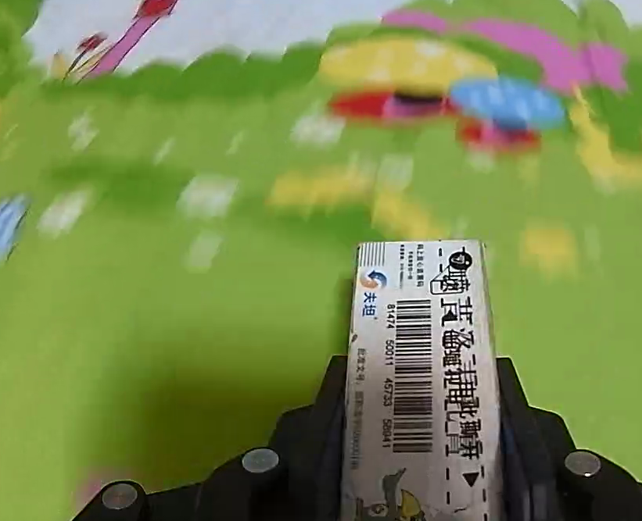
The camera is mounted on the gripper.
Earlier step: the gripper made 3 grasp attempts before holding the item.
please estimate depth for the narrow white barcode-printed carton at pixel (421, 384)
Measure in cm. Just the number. 9.6
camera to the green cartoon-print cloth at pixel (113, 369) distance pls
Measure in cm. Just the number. 13.7
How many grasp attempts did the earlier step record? 3 attempts
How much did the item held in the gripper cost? Can't tell from the photo.
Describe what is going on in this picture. A gripper is holding a narrow white box printed with a barcode and Chinese characters. Below it is a mostly green surface with a colourful cartoon print, including mushroom-like shapes in yellow, blue and red. The background is somewhat blurry.
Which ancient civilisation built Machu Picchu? The Inca
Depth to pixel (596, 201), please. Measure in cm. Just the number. 16.8
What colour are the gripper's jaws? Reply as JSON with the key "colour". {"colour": "black"}
